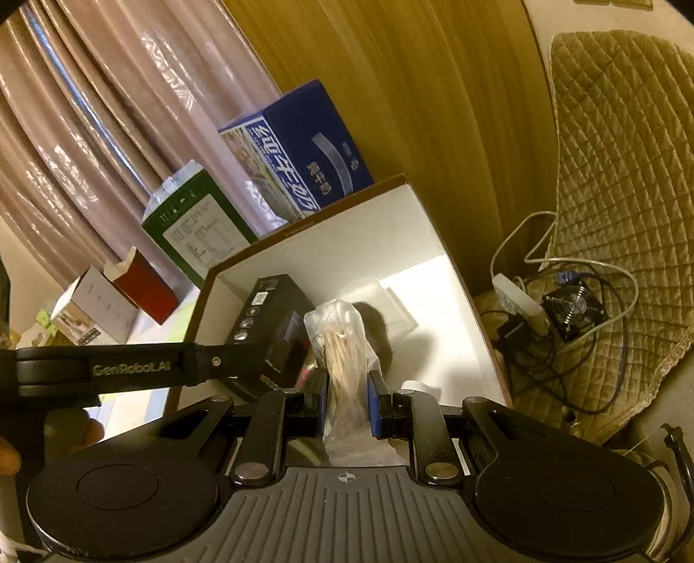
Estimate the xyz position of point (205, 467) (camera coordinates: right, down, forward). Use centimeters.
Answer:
(-2.8, 3.4, 5.5)

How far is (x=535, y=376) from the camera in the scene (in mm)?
518

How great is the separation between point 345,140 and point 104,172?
1.390 meters

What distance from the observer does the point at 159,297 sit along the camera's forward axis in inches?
22.81

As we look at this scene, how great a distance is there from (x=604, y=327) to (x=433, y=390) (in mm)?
491

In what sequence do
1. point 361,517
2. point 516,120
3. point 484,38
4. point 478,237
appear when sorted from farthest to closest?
point 478,237 > point 516,120 > point 484,38 > point 361,517

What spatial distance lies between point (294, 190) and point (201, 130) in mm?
1008

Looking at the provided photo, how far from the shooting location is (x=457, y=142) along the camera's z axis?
1.769 feet

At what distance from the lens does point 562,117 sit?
40.3cm

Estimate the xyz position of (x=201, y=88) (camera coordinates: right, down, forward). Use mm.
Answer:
(-577, -852, 1005)

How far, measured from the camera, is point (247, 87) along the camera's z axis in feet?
3.506

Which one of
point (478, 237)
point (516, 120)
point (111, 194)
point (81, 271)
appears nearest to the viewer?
point (516, 120)

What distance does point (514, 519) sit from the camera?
0.131 ft

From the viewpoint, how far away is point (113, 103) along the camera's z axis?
0.930 metres

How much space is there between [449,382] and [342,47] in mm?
506

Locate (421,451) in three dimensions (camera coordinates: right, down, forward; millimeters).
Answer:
(16, 33, 64)

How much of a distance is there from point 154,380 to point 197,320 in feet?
0.622

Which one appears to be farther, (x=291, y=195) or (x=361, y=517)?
(x=291, y=195)

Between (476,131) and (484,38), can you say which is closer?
(484,38)

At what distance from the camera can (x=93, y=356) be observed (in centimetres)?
10.4

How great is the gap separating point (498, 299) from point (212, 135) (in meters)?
1.205

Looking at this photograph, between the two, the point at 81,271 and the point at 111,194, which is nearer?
the point at 111,194

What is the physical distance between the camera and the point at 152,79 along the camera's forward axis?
93.0cm
